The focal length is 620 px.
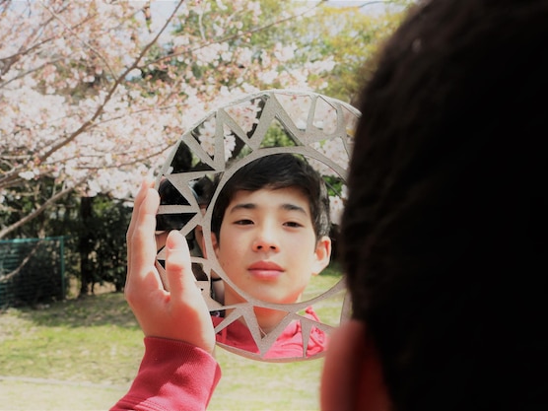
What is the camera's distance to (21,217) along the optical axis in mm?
7266

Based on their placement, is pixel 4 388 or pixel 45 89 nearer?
pixel 4 388

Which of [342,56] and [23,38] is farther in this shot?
[342,56]

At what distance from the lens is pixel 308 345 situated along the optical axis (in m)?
1.11

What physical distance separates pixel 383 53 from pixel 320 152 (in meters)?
0.81

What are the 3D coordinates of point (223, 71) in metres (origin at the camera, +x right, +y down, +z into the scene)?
(-0.35, -0.92, 4.25)

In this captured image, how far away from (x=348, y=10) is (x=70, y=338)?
846 cm

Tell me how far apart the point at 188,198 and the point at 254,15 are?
3.18 m

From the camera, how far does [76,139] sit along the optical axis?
12.9ft

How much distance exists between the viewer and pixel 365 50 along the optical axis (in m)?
10.5

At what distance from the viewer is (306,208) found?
115 centimetres

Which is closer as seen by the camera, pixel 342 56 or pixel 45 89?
pixel 45 89

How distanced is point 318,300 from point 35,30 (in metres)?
2.82

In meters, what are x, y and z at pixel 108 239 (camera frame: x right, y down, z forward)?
(-2.10, 0.44, 7.86)

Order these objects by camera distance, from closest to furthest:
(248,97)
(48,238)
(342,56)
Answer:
(248,97) → (48,238) → (342,56)

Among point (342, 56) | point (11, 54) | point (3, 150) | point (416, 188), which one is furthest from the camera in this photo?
point (342, 56)

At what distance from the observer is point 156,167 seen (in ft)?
12.5

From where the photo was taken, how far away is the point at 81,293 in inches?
309

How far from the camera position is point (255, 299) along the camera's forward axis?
1104 millimetres

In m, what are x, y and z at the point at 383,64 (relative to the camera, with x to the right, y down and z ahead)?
(0.05, -0.07, 0.30)

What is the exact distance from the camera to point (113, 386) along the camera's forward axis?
173 inches

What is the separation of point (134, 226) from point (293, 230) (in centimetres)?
37

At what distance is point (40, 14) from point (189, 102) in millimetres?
955
